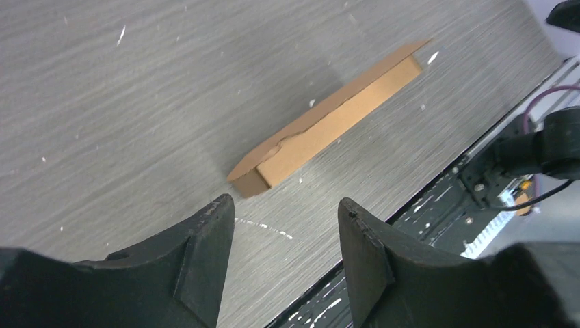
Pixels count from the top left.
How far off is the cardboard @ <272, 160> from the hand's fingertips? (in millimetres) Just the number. 86
